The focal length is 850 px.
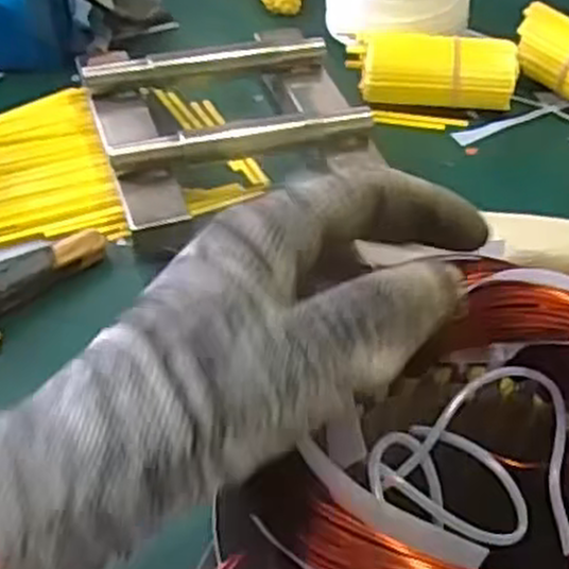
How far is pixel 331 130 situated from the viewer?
0.56m

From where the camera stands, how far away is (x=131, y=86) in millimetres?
612

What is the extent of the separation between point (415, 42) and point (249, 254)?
0.46 meters

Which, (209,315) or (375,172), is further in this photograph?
(375,172)

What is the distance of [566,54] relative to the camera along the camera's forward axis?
63.7 centimetres

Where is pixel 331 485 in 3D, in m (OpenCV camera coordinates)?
(0.012, 0.053, 0.220)

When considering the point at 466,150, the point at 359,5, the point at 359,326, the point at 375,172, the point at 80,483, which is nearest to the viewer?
the point at 80,483

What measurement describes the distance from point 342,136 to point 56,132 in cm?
20.7

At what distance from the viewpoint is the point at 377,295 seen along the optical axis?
0.21 meters

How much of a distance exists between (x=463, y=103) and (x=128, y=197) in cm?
26.7

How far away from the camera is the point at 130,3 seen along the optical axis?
714 millimetres

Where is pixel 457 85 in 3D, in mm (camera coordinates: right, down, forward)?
(131, -151, 638)

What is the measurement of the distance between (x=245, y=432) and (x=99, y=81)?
0.46 meters

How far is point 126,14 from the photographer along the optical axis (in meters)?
0.71

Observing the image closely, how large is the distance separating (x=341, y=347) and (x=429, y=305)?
33mm

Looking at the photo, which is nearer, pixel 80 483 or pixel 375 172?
pixel 80 483

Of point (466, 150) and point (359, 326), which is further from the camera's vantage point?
point (466, 150)

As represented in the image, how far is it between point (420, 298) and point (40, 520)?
10.6cm

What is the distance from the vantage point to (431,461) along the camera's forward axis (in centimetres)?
25.9

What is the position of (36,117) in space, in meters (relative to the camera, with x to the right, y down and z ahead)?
(-0.181, -0.123, 0.638)

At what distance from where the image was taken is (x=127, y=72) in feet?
1.98

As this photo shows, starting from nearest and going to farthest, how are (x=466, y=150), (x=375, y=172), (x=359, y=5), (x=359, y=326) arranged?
(x=359, y=326), (x=375, y=172), (x=466, y=150), (x=359, y=5)

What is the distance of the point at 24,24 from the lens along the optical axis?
2.166 ft
